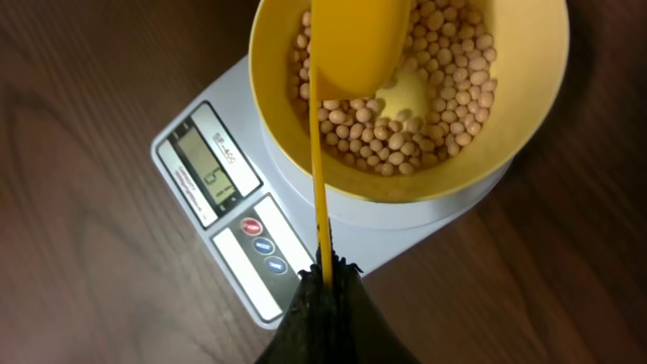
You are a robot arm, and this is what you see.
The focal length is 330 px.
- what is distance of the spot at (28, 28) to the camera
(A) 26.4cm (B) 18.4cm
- A
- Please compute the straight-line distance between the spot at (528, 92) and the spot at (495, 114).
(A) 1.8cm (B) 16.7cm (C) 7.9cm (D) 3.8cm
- A
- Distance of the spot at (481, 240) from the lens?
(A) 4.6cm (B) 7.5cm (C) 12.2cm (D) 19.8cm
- D
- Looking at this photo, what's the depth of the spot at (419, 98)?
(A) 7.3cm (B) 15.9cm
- B
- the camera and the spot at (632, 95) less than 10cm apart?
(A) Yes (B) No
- B
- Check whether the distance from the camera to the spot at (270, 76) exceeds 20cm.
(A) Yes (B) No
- B
